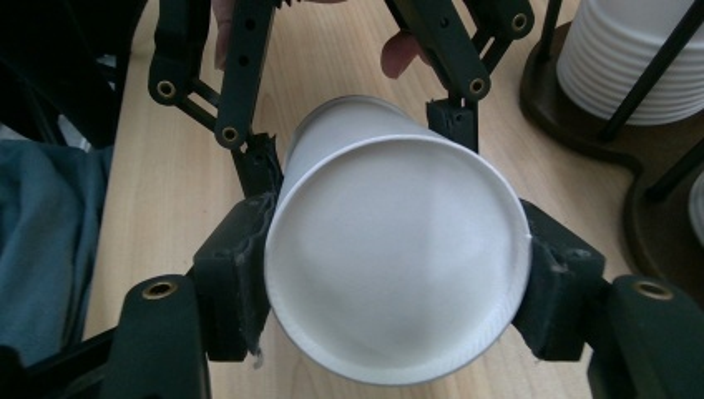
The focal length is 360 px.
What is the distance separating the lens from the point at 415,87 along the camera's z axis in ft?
0.800

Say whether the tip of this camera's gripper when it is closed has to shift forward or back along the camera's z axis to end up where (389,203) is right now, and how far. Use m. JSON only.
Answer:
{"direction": "back", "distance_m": 0.038}

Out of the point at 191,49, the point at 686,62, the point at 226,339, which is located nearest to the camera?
the point at 226,339

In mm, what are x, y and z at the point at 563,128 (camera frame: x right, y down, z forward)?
(115, -39, 194)

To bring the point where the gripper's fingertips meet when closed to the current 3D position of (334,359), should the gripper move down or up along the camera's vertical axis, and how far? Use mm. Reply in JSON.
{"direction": "down", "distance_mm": 26}

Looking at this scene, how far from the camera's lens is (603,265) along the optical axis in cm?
6.9

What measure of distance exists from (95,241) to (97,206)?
29 mm

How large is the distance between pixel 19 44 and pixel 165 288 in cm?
36.5

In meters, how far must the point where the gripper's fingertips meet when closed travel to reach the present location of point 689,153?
0.132

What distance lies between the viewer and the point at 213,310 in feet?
0.230

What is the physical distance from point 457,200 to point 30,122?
149.9cm

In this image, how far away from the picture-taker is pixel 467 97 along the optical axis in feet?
0.399

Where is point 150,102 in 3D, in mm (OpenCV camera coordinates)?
(-165, -81, 295)

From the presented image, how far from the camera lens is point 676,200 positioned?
0.537 feet

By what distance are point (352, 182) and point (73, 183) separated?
0.982ft

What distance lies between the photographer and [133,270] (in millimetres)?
224

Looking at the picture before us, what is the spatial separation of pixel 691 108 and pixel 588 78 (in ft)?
0.160

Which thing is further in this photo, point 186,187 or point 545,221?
point 186,187

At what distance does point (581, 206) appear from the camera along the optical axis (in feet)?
0.603

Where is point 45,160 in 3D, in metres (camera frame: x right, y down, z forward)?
(-0.235, -0.031, 0.276)

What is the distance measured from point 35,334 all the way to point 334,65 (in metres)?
0.246

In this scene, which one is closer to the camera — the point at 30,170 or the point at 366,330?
the point at 366,330

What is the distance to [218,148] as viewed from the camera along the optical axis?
0.256 metres

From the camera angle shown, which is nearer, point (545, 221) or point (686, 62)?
point (545, 221)

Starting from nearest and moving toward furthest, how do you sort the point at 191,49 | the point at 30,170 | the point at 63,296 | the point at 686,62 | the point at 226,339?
the point at 226,339, the point at 191,49, the point at 686,62, the point at 63,296, the point at 30,170

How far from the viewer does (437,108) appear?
127 mm

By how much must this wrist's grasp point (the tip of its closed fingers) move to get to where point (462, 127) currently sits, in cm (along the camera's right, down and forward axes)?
(3.0, -3.4, 1.3)
